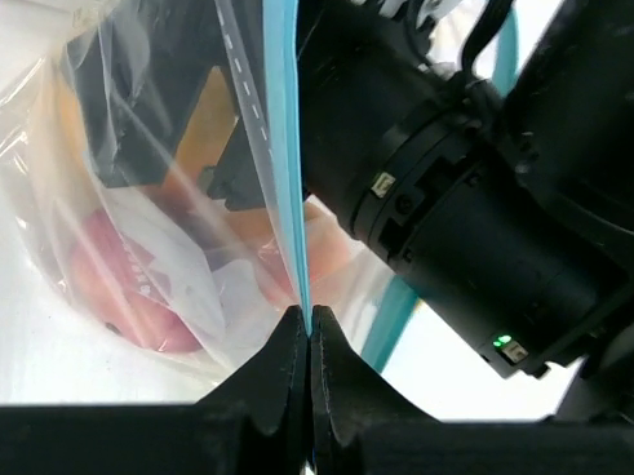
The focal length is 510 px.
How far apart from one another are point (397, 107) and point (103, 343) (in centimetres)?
18.9

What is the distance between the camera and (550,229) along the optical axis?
0.13 m

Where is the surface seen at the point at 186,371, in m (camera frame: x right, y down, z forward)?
(-0.071, 0.073, 0.271)

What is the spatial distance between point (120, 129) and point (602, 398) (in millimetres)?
173

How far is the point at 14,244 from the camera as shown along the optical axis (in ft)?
0.77

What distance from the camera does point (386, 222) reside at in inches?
5.96

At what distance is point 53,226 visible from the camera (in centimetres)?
24.5

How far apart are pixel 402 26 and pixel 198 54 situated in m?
0.07

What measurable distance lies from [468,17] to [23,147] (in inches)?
12.11

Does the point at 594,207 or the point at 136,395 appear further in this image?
the point at 136,395

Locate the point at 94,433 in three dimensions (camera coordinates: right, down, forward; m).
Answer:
(-0.015, 0.013, 0.033)

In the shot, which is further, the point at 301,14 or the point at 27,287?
the point at 27,287

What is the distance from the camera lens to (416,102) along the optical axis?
0.15m

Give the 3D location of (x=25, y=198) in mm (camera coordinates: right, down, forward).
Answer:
(-142, -19, 242)

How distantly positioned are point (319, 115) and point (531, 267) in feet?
0.25

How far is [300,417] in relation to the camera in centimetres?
8.2

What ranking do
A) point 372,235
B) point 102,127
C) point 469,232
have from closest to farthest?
point 469,232 < point 372,235 < point 102,127

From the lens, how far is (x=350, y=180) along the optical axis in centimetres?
15.6

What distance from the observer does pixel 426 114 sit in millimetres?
146

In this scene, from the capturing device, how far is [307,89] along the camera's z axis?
15.9 centimetres

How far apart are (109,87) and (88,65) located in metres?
0.02

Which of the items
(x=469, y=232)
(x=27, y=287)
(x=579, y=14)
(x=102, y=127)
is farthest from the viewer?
(x=27, y=287)

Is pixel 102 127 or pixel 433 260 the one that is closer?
pixel 433 260
